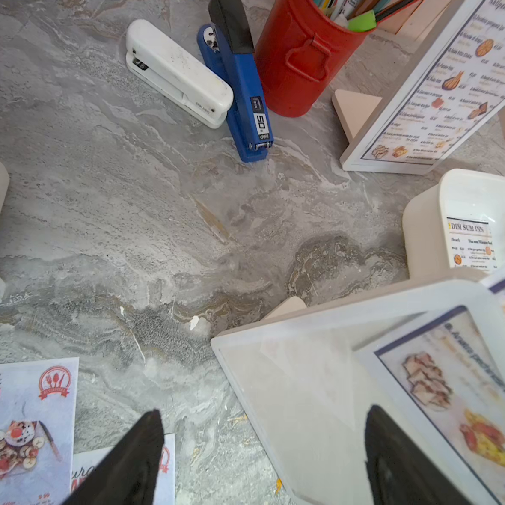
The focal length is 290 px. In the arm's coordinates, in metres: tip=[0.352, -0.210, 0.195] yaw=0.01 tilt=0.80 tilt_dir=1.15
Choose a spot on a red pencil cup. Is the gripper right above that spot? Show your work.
Red pencil cup: pixel (306, 46)
Going straight down, the gripper lands at: (183, 365)
Error right in the image ≈ 0.077 m
Error up in the image ≈ 0.257 m
Image right, in the arm's axes = (cos(yaw), sin(yaw)) = (cos(0.01), sin(0.01)) = (1.000, 0.010)
Image up, in the arm's axes = (-sin(yaw), cos(yaw)) = (-0.010, 1.000)
Move = error right · image right + error up · image up = 0.077 · (1.000, 0.010) + 0.257 · (-0.010, 1.000) = (0.074, 0.258) m
New position = tip + move = (0.352, -0.210) + (0.074, 0.258) = (0.426, 0.048) m
Length of the move = √(0.074² + 0.258²) = 0.268 m
Lined up (within 0.02 m)? 0.268 ≥ 0.02, so no
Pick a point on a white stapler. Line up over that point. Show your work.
White stapler: pixel (157, 59)
Going straight down, the gripper lands at: (183, 365)
Error right in the image ≈ -0.044 m
Error up in the image ≈ 0.247 m
Image right, in the arm's axes = (cos(yaw), sin(yaw)) = (cos(0.01), sin(0.01)) = (1.000, 0.010)
Image up, in the arm's axes = (-sin(yaw), cos(yaw)) = (-0.010, 1.000)
Move = error right · image right + error up · image up = -0.044 · (1.000, 0.010) + 0.247 · (-0.010, 1.000) = (-0.046, 0.247) m
New position = tip + move = (0.352, -0.210) + (-0.046, 0.247) = (0.306, 0.037) m
Length of the move = √((-0.046)² + 0.247²) = 0.251 m
Lined up to begin with (within 0.02 m)? 0.251 ≥ 0.02, so no
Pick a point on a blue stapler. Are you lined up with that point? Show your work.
Blue stapler: pixel (223, 39)
Going straight down, the gripper lands at: (183, 365)
Error right in the image ≈ 0.013 m
Error up in the image ≈ 0.285 m
Image right, in the arm's axes = (cos(yaw), sin(yaw)) = (cos(0.01), sin(0.01)) = (1.000, 0.010)
Image up, in the arm's axes = (-sin(yaw), cos(yaw)) = (-0.010, 1.000)
Move = error right · image right + error up · image up = 0.013 · (1.000, 0.010) + 0.285 · (-0.010, 1.000) = (0.010, 0.285) m
New position = tip + move = (0.352, -0.210) + (0.010, 0.285) = (0.362, 0.075) m
Length of the move = √(0.010² + 0.285²) = 0.285 m
Lined up (within 0.02 m)? 0.285 ≥ 0.02, so no
